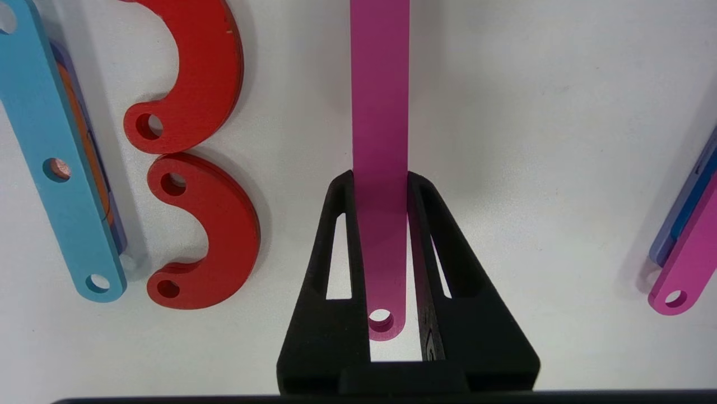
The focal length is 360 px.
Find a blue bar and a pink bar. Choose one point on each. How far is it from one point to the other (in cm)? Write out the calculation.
Blue bar: at (62, 163), depth ≈ 13.4 cm
Pink bar: at (380, 111), depth ≈ 11.1 cm
Offset across the image ≈ 11.8 cm
Depth offset = 13.4 - 11.1 = 2.3 cm
Total distance = √(offset across the image² + depth offset²) = √(11.8² + 2.3²) = 12.0 cm
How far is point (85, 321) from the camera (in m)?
0.171
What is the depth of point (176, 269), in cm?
15.7
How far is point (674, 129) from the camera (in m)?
0.143
